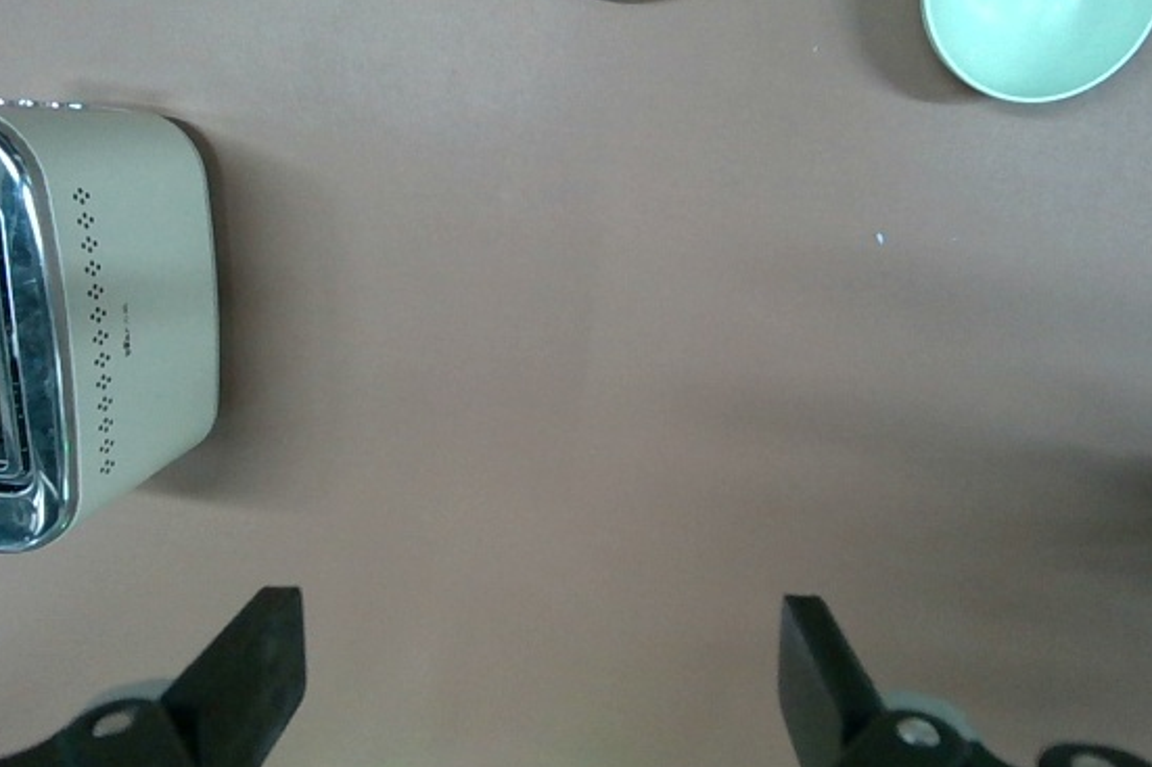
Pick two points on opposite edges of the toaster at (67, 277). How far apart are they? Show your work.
Real span ≈ 24.9 cm
Edge pixels: (67, 103), (67, 527)
Span in pixels = 527 - 103 = 424 px
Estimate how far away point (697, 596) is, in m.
0.622
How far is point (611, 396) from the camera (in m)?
0.591
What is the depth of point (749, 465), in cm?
59.5
